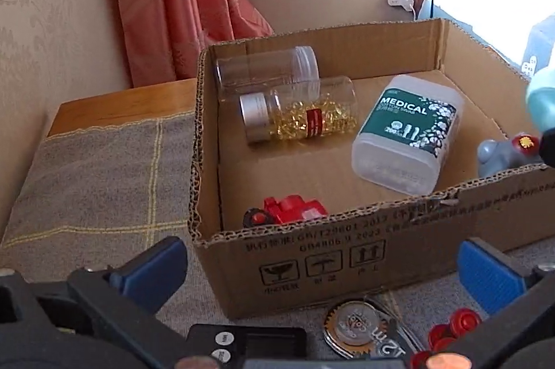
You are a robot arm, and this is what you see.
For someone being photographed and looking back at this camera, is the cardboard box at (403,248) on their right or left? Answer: left
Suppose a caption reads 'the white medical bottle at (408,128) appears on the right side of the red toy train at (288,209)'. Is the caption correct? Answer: yes
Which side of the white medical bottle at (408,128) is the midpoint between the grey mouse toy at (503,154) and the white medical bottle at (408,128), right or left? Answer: right
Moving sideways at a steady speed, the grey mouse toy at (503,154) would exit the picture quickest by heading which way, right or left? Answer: right
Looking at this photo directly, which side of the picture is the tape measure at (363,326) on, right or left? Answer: right
